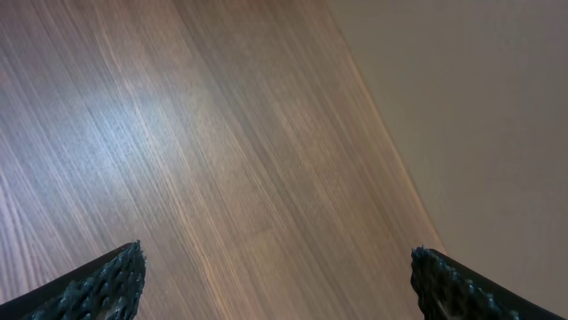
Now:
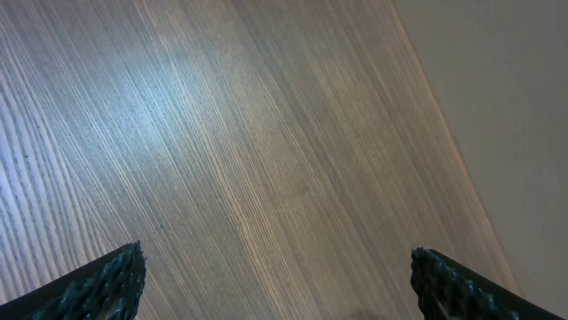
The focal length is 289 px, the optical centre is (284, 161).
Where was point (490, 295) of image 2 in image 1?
on the gripper
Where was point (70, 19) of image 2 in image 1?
[33, 64]
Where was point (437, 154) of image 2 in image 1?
[394, 188]
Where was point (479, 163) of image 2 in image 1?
[432, 195]
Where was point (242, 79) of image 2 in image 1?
[206, 121]
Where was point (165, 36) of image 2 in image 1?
[130, 81]
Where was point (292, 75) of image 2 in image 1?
[255, 116]
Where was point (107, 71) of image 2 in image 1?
[69, 114]
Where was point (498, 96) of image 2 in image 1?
[442, 136]
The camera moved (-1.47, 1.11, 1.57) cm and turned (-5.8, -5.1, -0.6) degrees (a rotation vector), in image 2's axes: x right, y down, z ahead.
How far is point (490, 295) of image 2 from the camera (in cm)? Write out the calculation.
Match in image 1: it moves with the camera, so can't triangulate
Estimated depth ≈ 6.5 cm
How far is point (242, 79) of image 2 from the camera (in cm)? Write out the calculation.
Match in image 1: (206, 121)
Lens distortion: small
With the camera's turn undone = (206, 121) rotated by (5.8, 5.1, 0.6) degrees = (232, 91)
Disparity in y = 91 − 79 = 12 px
Pixels from centre = 91 − 161 = -70 px
Depth = (focal length × move down − pixels from centre × move ahead) / disparity = (289 × 1.11 − (-70) × 1.57) / 12 = (320.79 − (-109.9)) / 12 = 430.69 / 12 = 35.9 cm
